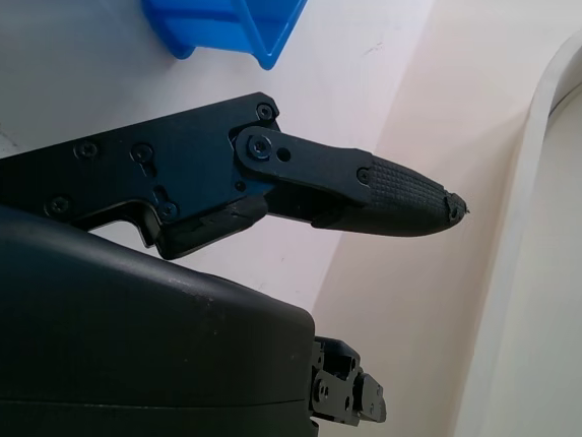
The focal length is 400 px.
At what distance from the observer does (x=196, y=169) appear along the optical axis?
83 millimetres

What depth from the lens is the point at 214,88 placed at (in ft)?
0.957

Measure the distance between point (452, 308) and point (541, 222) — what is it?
23.5 centimetres

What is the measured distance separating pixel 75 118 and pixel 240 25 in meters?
0.098

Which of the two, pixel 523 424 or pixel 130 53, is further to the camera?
pixel 523 424

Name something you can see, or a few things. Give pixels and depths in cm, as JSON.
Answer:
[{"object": "tray", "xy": [224, 1], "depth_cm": 19.0}]

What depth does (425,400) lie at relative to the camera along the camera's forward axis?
0.657 meters

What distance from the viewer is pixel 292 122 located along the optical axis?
403 mm

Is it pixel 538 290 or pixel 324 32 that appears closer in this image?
pixel 324 32

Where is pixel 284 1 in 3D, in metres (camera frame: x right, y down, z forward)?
(-0.004, -0.131, 0.237)

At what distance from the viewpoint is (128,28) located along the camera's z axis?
21.8 centimetres

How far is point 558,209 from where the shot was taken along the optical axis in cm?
72.8

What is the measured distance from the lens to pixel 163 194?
0.261 ft

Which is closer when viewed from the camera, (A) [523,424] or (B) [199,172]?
(B) [199,172]

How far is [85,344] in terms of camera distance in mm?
56

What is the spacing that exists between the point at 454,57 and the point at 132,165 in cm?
96.1

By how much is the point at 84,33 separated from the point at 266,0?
106mm

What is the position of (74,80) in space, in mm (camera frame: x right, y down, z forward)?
(-110, -70, 199)
